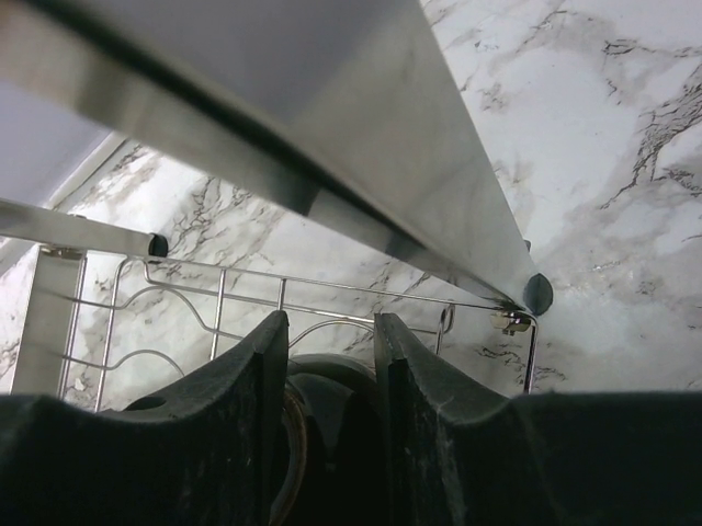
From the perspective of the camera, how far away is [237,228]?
29.5 cm

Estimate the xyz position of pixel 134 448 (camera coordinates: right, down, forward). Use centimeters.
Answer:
(-2.3, 1.9, 4.4)

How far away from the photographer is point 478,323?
223 mm

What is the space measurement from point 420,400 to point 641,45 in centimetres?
22.1

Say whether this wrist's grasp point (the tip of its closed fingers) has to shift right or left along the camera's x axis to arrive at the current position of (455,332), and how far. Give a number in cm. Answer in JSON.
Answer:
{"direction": "right", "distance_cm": 6.1}

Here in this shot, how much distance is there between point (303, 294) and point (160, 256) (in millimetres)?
126

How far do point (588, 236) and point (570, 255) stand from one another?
12 mm

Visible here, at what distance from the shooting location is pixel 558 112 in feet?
0.711

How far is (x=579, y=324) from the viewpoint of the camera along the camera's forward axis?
20.3 cm

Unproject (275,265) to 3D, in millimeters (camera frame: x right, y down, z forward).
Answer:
(-50, 0, 278)

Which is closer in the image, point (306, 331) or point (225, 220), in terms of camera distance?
point (306, 331)

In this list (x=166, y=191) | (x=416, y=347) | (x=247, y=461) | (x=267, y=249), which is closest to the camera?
(x=247, y=461)

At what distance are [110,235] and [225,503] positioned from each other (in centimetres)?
30.3

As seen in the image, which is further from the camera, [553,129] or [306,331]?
[306,331]

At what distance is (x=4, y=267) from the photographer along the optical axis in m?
0.409

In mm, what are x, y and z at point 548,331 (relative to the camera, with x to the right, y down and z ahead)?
(95, 32, 208)

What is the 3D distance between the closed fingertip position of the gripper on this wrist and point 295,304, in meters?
0.124

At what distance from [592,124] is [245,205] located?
0.691ft

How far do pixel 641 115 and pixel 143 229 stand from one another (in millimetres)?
330

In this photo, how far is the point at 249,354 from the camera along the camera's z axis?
101 millimetres

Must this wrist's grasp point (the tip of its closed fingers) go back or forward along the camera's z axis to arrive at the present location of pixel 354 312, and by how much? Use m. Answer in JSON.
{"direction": "forward", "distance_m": 0.103}

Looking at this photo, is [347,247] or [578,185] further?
[347,247]

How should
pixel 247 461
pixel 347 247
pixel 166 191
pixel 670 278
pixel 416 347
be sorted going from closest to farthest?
pixel 247 461 → pixel 416 347 → pixel 670 278 → pixel 347 247 → pixel 166 191

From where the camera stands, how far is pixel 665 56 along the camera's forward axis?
0.200m

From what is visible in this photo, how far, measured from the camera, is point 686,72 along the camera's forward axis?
0.196 metres

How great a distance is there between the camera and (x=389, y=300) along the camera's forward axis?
244mm

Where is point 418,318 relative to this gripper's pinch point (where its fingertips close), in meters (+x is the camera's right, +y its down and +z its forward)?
(0.042, 0.011, 0.087)
